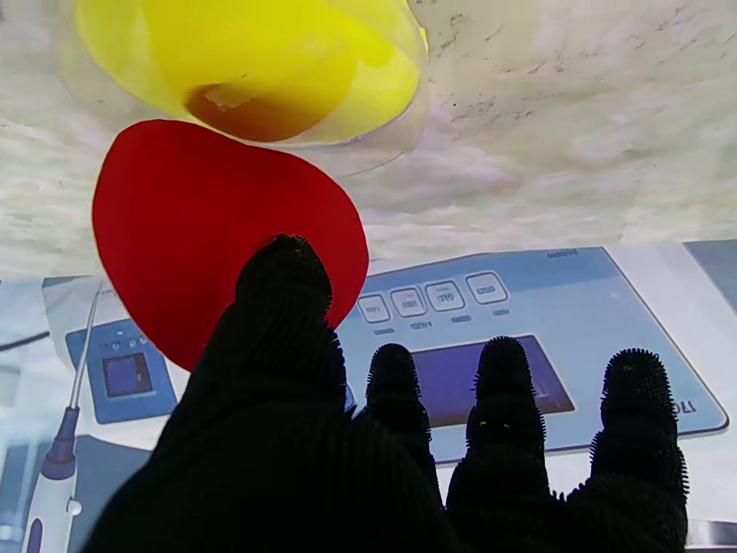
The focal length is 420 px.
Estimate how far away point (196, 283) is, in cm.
11.0
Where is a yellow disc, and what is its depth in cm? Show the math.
Position in the image: (272, 70)
Edges: (106, 71), (421, 71)
Size in the image = 421 - 106 = 315 px
Physical size ≈ 8.5 cm
Distance = focal length × physical size / size in the image = 420 × 8.5 / 315 = 11.3 cm
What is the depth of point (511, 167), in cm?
17.9
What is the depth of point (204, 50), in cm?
10.4
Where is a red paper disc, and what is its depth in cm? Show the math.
Position in the image: (201, 194)
Edges: (104, 265), (345, 192)
Size in the image = √((345 - 104)² + (265 - 192)²) = 252 px
Physical size ≈ 6.9 cm
Distance = focal length × physical size / size in the image = 420 × 6.9 / 252 = 11.5 cm
